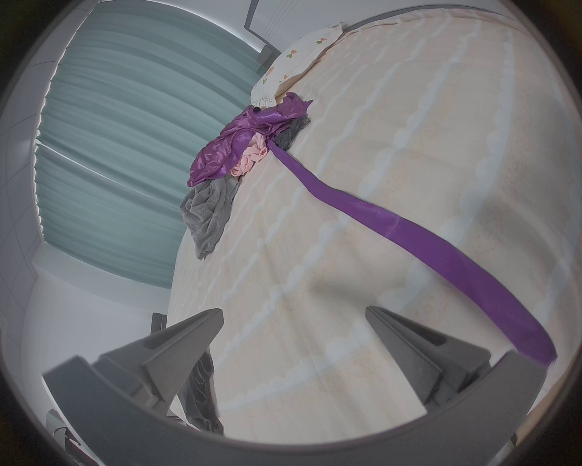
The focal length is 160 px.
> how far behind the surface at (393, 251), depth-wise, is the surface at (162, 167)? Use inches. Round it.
around 42 inches
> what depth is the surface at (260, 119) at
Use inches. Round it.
around 11 inches
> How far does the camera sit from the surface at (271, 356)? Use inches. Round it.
around 5 inches
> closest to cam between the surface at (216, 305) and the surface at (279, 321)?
the surface at (279, 321)
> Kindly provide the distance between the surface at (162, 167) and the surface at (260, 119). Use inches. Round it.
around 59 inches
